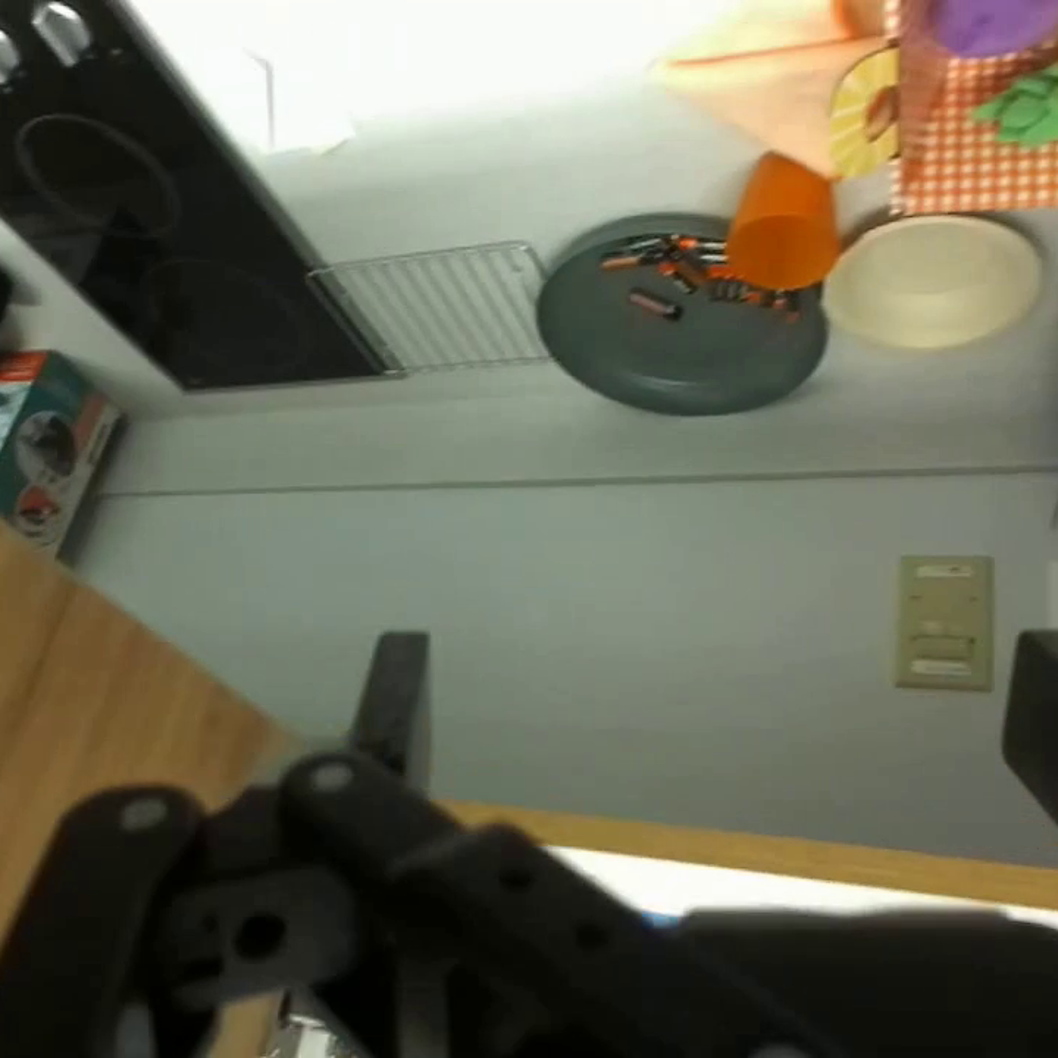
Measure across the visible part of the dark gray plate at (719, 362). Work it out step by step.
Real size ≈ 24.7 cm
Edges: (538, 315), (822, 315)
Apparent size = 822 - 538 = 284 px
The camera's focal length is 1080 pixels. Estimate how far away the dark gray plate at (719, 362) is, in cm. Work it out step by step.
Distance from the camera = focal length · real size / apparent size = 1080 · 24.7 / 284 = 93.9 cm
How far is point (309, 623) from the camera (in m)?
1.133
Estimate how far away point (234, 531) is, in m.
1.238
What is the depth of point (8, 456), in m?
1.210
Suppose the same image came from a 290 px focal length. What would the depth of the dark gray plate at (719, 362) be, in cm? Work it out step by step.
Distance from the camera = focal length · real size / apparent size = 290 · 24.7 / 284 = 25.2 cm
